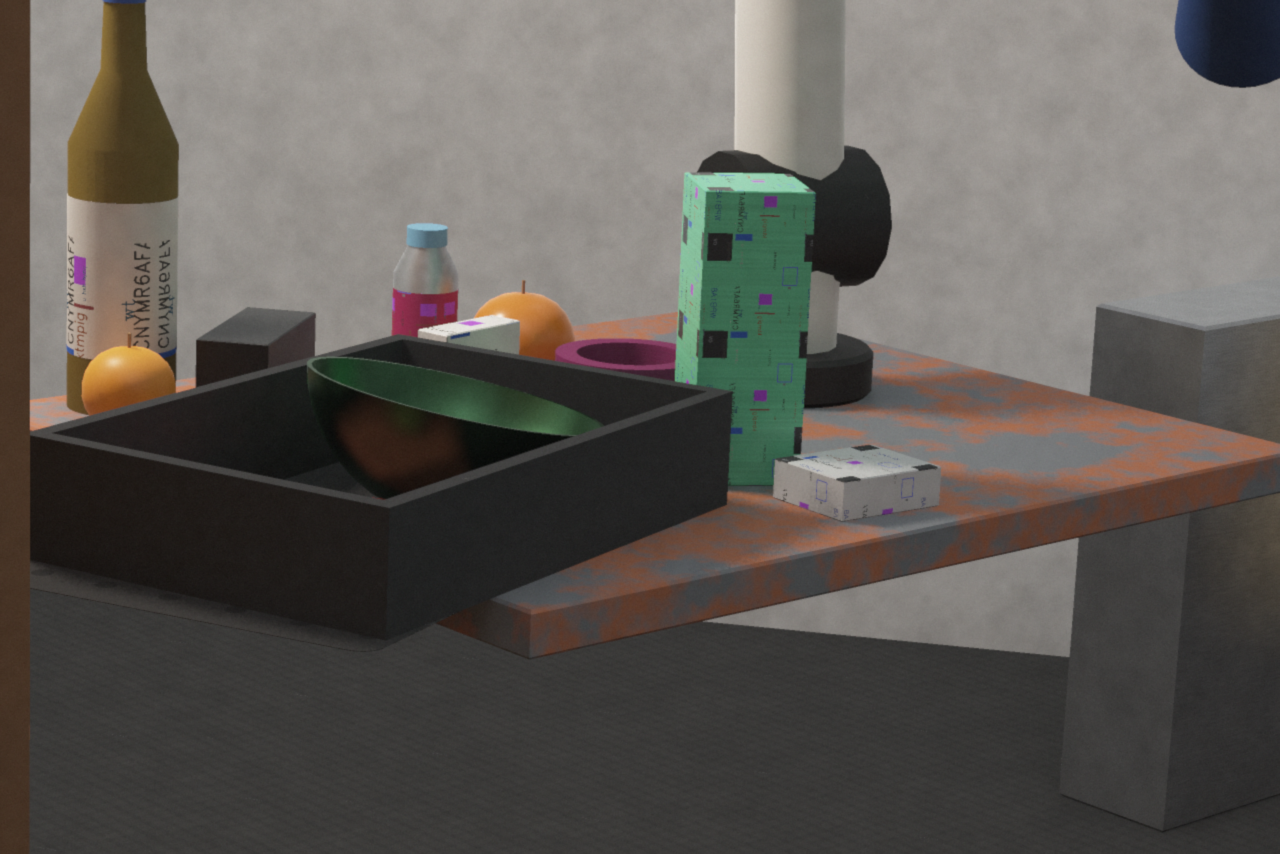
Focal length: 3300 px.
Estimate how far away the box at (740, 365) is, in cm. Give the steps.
Real span ~ 20.5 cm
Opposite edges: (735, 485), (750, 173)
Span in the image = sqrt((750 - 735)**2 + (485 - 173)**2) = 312 px
Depth = focal length * real span / span in the image = 3300 * 20.5 / 312 = 216.8 cm
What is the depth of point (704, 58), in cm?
444.3
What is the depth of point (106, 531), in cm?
189.5
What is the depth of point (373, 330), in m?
4.617
